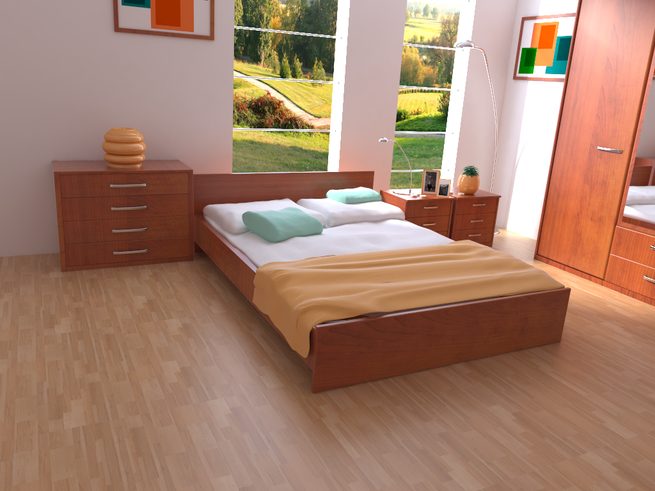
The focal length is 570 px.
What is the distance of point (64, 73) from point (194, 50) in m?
0.83

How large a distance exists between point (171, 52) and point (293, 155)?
2912 mm

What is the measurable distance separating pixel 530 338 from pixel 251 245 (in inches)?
61.5

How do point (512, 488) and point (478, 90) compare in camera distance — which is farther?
point (478, 90)

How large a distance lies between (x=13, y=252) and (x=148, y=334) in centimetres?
157

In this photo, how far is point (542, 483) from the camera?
1875 millimetres

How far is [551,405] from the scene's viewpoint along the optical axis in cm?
235

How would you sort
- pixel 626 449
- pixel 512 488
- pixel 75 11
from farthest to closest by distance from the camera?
pixel 75 11, pixel 626 449, pixel 512 488

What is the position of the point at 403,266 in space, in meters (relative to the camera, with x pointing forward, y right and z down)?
(2.89, 0.39, 0.11)

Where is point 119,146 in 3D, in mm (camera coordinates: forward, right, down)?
(3493, -1282, -612)

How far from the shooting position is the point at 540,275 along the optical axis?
2.93 meters

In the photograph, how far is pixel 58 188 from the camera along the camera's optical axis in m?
3.34

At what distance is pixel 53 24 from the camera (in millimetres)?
3449

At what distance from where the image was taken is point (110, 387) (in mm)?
2269

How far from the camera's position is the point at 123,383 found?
2302mm

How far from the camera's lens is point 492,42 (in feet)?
16.2

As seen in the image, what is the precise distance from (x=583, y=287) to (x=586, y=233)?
0.40 metres

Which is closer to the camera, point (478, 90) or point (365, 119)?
point (365, 119)

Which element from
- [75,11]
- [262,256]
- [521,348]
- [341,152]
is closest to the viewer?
[521,348]

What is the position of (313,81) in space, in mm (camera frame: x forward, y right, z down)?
(4389, -106, -1269)

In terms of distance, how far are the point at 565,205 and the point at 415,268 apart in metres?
1.80

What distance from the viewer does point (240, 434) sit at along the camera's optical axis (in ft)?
6.66

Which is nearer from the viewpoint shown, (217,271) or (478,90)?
(217,271)
